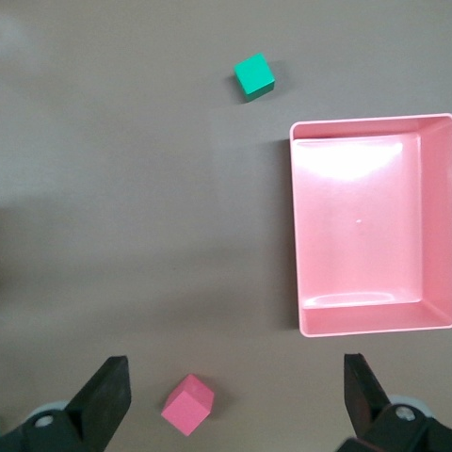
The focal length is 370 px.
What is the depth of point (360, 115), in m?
0.619
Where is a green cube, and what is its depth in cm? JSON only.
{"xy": [253, 72], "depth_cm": 57.0}
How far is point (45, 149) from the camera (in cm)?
62.7
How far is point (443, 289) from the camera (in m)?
0.585
